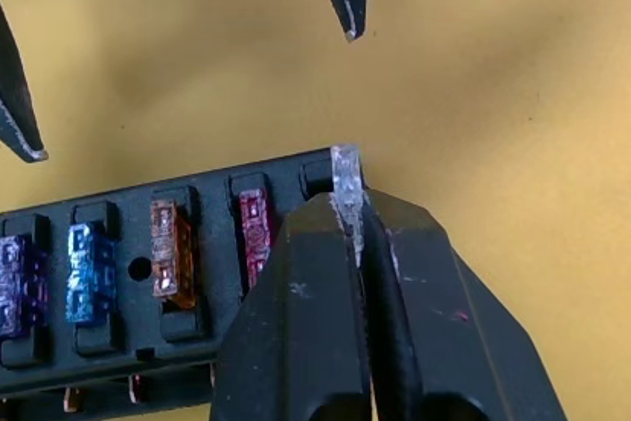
Physically, the red fuse @ [171, 249] is about 20mm in length.
